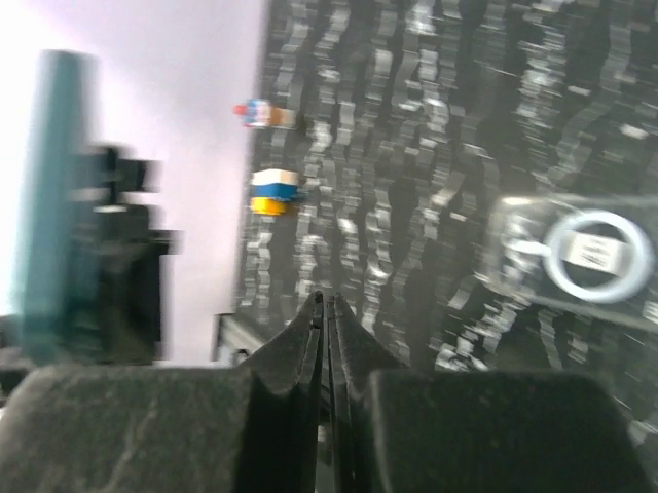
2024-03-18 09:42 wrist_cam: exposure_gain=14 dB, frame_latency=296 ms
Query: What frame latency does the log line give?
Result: 296 ms
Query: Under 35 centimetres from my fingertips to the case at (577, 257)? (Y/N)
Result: Y.
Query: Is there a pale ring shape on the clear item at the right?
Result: Yes, there is.
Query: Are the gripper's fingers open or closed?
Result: The gripper looks closed, with its fingers together.
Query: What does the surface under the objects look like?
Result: It is a dark surface with a whitish broken pattern running across it.
